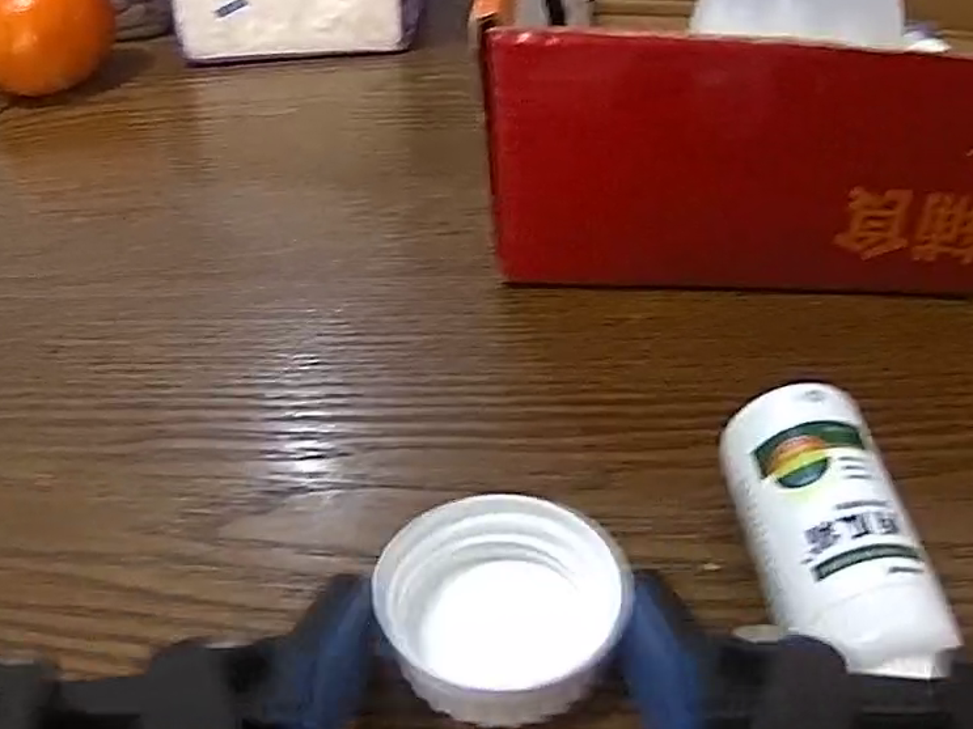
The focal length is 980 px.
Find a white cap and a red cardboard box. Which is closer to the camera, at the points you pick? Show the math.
White cap: pixel (502, 596), depth ≈ 15.3 cm
Red cardboard box: pixel (654, 153), depth ≈ 22.4 cm
Compare the depths: 15.3 < 22.4
Closer: white cap
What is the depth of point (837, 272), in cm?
24.3
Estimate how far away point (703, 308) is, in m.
0.245
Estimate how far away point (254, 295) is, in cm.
25.8
